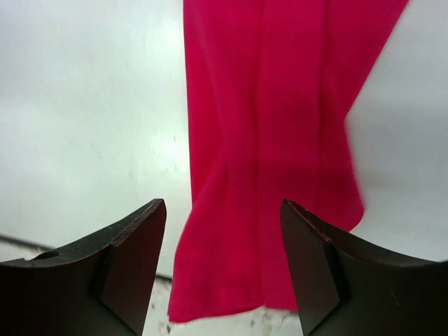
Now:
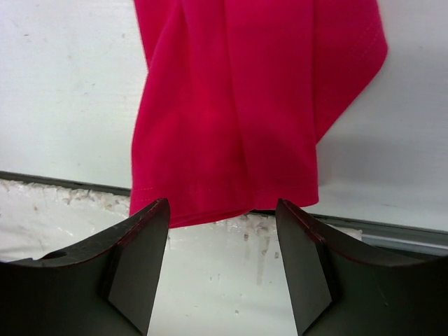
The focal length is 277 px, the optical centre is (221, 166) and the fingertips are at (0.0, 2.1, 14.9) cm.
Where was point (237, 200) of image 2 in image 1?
[250, 298]
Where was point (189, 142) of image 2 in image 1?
[218, 251]
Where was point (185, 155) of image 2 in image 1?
[215, 262]
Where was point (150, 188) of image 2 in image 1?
[186, 287]
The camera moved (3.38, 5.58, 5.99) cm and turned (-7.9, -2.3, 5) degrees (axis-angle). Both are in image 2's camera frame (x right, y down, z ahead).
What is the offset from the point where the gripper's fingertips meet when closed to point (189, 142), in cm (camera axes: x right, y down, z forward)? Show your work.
In image 1: (218, 251)
Lens distortion: small
With the camera's turn undone = (218, 251) rotated by (7.9, 2.3, -5) degrees = (235, 210)
Parallax in y = 210 - 142 = 68 px
Pixels from centre = 210 - 166 = 44 px
Depth = (focal length · move down - pixels from centre · move ahead) / parallax = (277 · 5.58 - 44 · 5.99) / 68 = (1545.66 - 263.56) / 68 = 1282.1 / 68 = 18.9 cm
Right of the camera = (x - centre x) · depth / focal length = (189 - 221) · 18.9 / 277 = -2.2 cm
Down from the camera = (y - centre y) · depth / focal length = (142 - 166) · 18.9 / 277 = -1.6 cm
From the fingertips = (right, down, depth) - fingertips = (-2.2, -1.6, 18.9) - (0.0, 2.1, 14.9) = (-2.2, -3.7, 4.0) cm
Between the fingers? no
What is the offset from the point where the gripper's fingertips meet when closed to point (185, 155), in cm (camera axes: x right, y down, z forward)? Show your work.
In image 1: (215, 262)
Lens distortion: small
With the camera's turn undone = (215, 262) rotated by (7.9, 2.3, -5) degrees = (233, 221)
Parallax in y = 221 - 155 = 66 px
Pixels from centre = 221 - 166 = 55 px
Depth = (focal length · move down - pixels from centre · move ahead) / parallax = (277 · 5.58 - 55 · 5.99) / 66 = (1545.66 - 329.45) / 66 = 1216.21 / 66 = 18.4 cm
Right of the camera = (x - centre x) · depth / focal length = (185 - 221) · 18.4 / 277 = -2.4 cm
Down from the camera = (y - centre y) · depth / focal length = (155 - 166) · 18.4 / 277 = -0.7 cm
From the fingertips = (right, down, depth) - fingertips = (-2.4, -0.7, 18.4) - (0.0, 2.1, 14.9) = (-2.4, -2.8, 3.5) cm
Between the fingers? no
